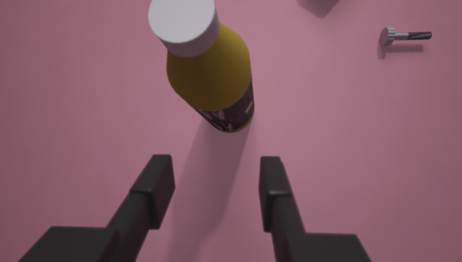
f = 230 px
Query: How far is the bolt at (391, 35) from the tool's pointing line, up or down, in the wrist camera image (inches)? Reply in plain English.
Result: Estimate: 2.3 in up.
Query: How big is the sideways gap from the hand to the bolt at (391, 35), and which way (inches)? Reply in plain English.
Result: Roughly 6.6 in to the right for the bolt at (391, 35).
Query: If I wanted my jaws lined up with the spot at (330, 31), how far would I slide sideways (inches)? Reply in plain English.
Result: 4.6 in to the right, more or less.
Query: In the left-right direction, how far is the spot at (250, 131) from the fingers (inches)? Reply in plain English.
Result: Close to 1.0 in to the right.
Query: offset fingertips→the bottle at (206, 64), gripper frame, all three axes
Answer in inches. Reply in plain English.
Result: The fingertips need to go 0.2 in to the left, 1.9 in up and 1.1 in forward.
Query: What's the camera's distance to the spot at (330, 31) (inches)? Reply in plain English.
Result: Looks like 10.2 in.
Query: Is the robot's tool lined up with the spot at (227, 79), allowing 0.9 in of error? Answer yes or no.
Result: no
